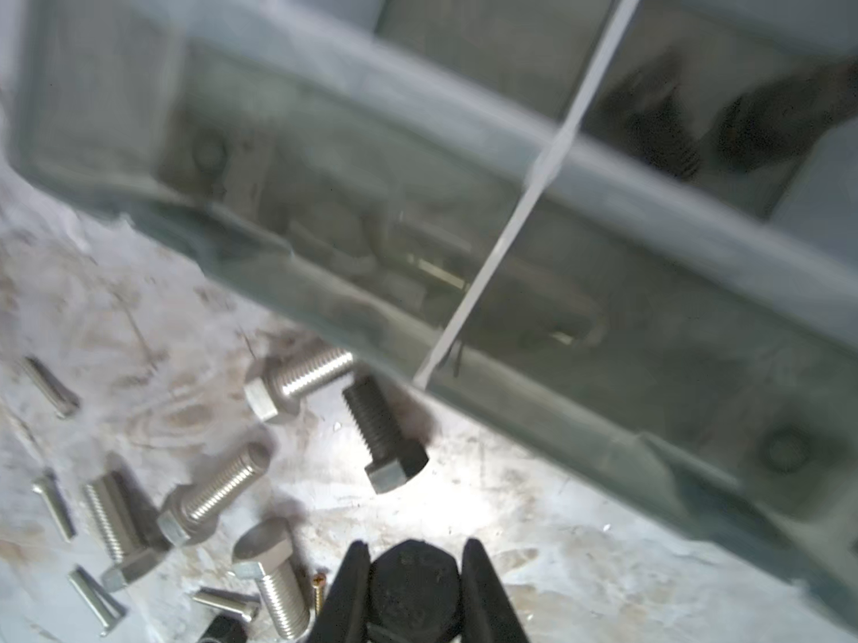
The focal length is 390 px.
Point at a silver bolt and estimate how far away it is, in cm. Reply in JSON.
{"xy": [261, 550], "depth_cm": 16.7}
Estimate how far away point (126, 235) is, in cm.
17.0
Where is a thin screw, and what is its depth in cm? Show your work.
Position in the image: (66, 404)
Opposite edges: (30, 356), (72, 415)
Size in the image = √((72 − 30)² + (415 − 356)²) = 72 px
Physical size ≈ 3.6 cm
Distance = focal length × physical size ÷ size in the image = 390 × 3.6 ÷ 72 = 19.5 cm
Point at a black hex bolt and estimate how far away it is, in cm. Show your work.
Position in the image: (399, 459)
Opposite edges: (355, 382), (405, 482)
Size in the image = √((405 − 355)² + (482 − 382)²) = 112 px
Physical size ≈ 4.0 cm
Distance = focal length × physical size ÷ size in the image = 390 × 4.0 ÷ 112 = 13.9 cm
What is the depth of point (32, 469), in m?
0.207
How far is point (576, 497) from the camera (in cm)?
15.6
